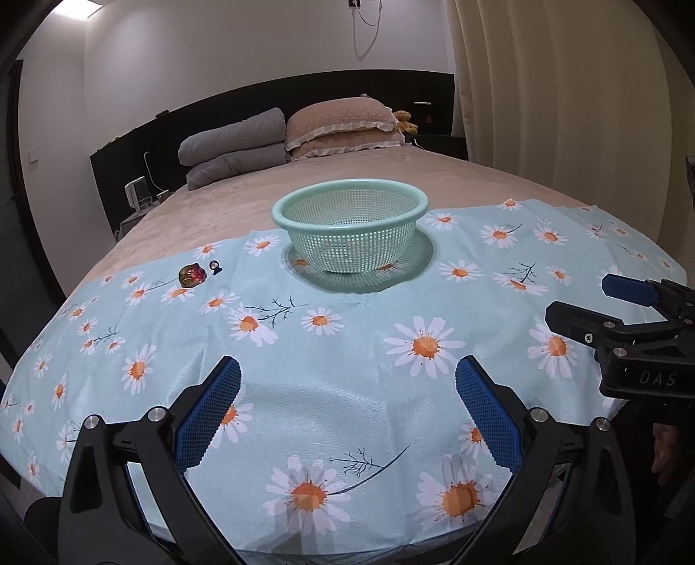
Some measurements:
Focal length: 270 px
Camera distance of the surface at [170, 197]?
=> Around 117.0cm
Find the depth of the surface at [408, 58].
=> Around 147.5cm
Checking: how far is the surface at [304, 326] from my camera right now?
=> Around 25.7cm
